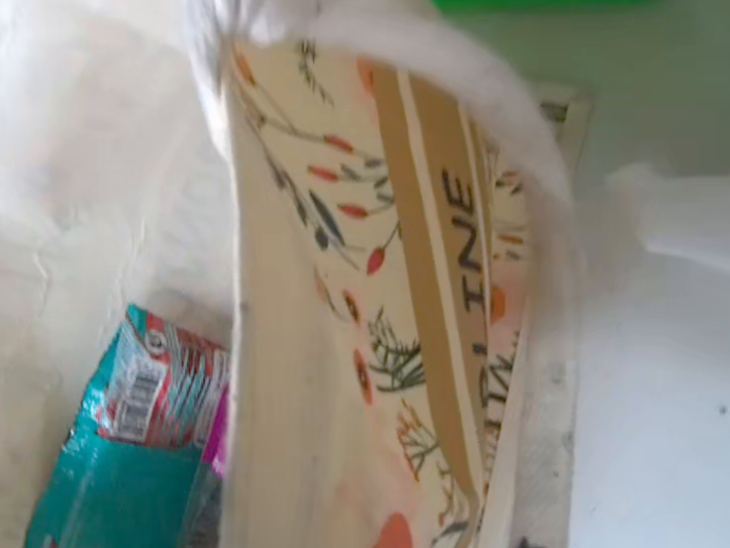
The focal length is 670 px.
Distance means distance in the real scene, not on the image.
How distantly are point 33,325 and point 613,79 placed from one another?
1.030 ft

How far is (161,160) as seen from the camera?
1.065 ft

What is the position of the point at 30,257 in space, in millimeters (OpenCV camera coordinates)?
(-157, -8, 300)

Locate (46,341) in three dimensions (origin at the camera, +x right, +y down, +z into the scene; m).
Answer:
(-0.152, 0.029, 0.309)

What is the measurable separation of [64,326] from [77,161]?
0.250 ft

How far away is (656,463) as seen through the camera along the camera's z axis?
32.4 centimetres

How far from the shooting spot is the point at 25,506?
30.3 centimetres

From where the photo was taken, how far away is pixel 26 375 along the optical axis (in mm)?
302

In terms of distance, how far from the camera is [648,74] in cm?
34.7

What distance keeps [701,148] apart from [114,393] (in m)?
0.299

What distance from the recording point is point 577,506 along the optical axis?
1.110 feet

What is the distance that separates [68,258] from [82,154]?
0.165 ft

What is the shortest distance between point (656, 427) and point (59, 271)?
0.287 m

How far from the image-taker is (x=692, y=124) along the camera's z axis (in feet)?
1.093

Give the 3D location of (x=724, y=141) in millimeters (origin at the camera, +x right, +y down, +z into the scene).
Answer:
(168, -60, 326)

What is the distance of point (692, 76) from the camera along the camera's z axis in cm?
33.6

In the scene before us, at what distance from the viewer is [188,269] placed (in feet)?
1.128

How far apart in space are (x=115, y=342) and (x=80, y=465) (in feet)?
0.177
